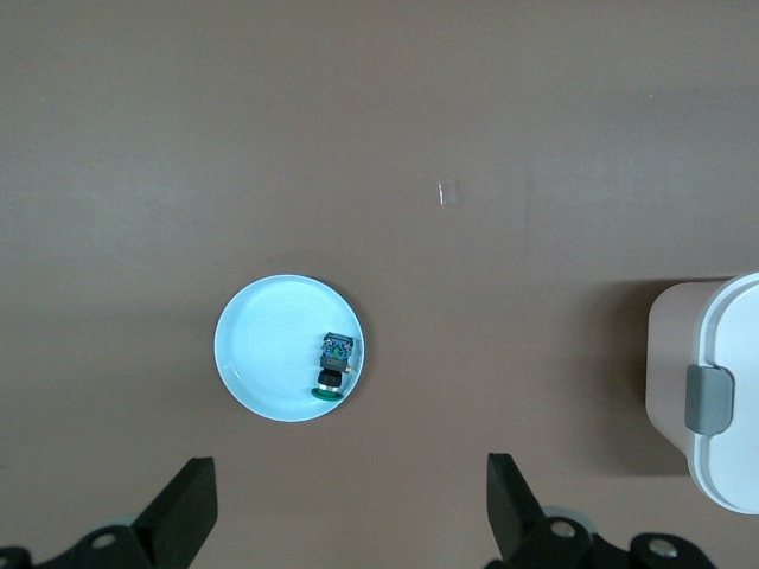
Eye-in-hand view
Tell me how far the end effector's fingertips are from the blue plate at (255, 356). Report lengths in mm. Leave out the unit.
446

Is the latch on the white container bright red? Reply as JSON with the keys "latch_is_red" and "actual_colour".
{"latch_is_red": false, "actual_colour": "grey"}

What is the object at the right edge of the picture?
A white lidded container

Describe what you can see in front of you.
A light blue plate with a small toy-like figure on it rests on a plain brownish-grey surface. To the right, partly out of view, is a white container with a lid and a grey latch. My two black gripper fingers show at the bottom of the view.

